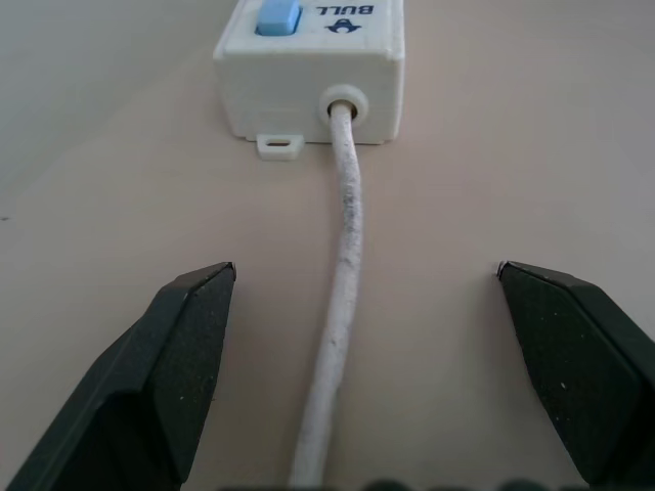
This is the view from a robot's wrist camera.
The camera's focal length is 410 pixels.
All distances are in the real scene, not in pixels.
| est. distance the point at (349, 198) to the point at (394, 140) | 0.04 m. |
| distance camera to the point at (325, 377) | 0.08 m. |
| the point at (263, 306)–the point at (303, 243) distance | 0.02 m. |
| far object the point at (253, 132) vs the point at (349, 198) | The point at (253, 132). |
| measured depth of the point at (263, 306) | 0.10 m. |
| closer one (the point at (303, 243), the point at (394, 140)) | The point at (303, 243). |
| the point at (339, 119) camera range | 0.12 m. |
